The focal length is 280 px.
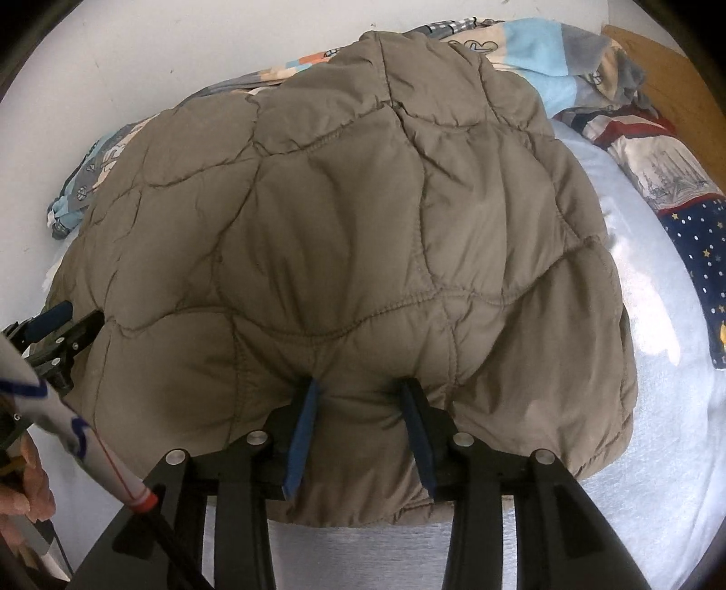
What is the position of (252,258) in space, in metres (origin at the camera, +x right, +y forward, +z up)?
(-0.047, 0.116, 0.025)

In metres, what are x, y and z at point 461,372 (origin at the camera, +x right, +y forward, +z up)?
(0.044, 0.113, -0.026)

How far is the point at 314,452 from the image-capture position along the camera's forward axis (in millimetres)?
106

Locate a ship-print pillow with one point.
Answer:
(654, 164)

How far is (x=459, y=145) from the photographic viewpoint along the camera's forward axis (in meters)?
0.111

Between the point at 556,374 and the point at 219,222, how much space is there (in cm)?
16.7

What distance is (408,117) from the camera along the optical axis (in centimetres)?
11.2

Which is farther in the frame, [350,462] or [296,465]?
[350,462]

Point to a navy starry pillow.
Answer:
(699, 254)

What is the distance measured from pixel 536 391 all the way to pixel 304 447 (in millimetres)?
92

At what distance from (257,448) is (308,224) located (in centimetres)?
8.8

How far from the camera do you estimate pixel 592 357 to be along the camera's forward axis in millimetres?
88

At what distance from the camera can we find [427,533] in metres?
0.112

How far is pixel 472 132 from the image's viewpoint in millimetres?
116

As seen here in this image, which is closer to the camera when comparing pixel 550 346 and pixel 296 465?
pixel 296 465

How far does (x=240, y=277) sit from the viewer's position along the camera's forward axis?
0.379ft

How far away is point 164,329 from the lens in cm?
10.9

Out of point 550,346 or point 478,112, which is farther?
point 478,112

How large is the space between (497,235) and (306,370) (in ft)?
0.329
